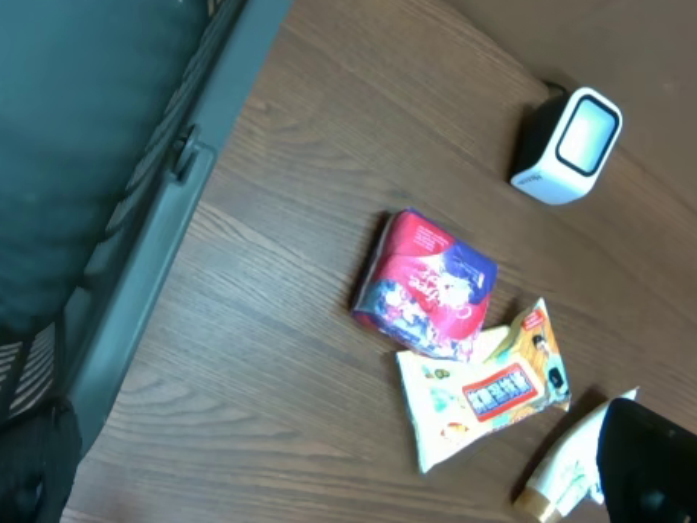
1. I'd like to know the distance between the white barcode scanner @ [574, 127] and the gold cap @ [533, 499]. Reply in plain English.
Close to 17.2in.
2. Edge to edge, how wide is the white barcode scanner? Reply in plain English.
Close to 4.1in.
